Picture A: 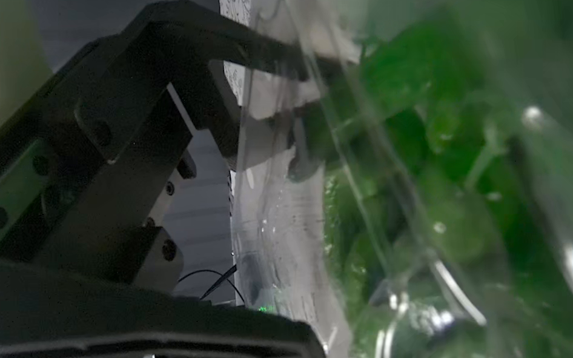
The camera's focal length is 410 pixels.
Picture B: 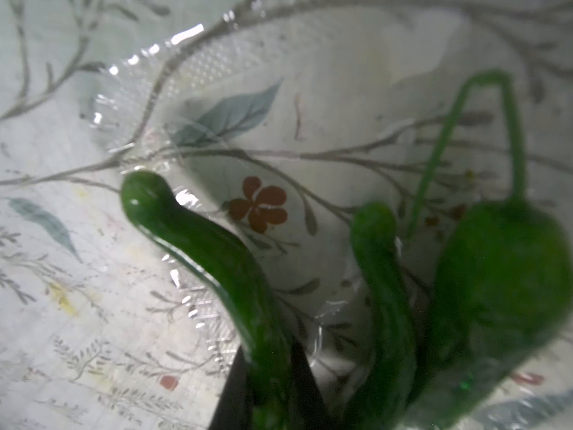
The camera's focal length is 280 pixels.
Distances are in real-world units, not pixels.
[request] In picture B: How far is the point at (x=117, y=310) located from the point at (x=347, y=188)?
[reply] About 9.5cm.
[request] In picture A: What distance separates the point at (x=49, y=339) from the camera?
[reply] About 8.3cm.
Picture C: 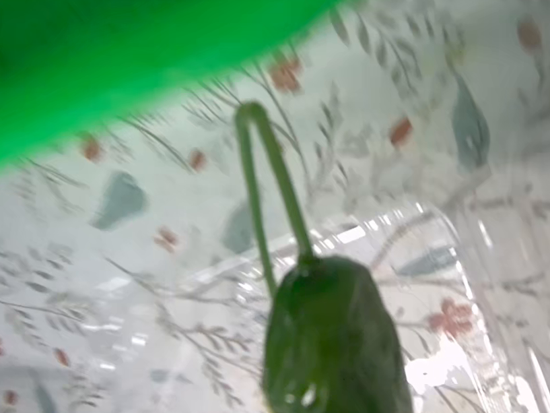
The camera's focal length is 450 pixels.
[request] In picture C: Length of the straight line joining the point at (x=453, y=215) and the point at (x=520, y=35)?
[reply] About 6.0cm.
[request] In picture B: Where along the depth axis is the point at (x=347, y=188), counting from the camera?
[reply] About 6.9cm.
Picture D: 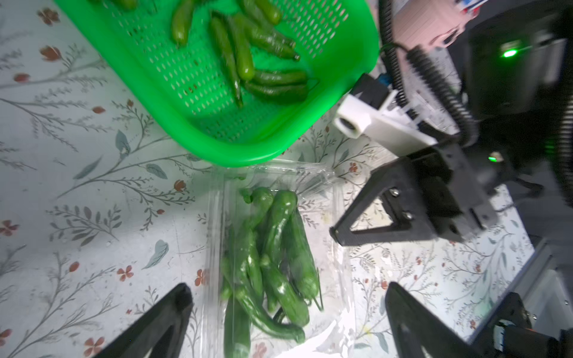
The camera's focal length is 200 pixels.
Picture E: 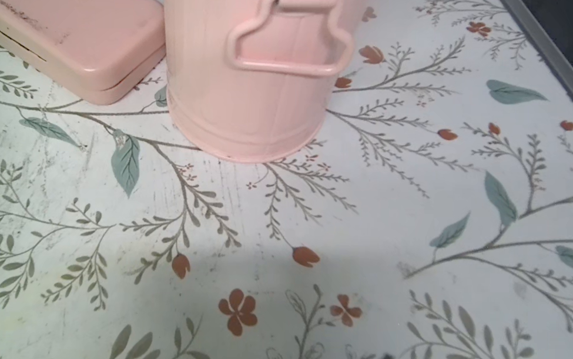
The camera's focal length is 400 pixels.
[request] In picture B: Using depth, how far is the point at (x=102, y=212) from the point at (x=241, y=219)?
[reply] About 4.4cm.
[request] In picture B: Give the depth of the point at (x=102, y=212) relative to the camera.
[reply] About 8.3cm.
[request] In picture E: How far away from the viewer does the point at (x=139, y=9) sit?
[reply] About 21.4cm.
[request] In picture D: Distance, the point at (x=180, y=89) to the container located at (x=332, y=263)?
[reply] About 27.4cm.
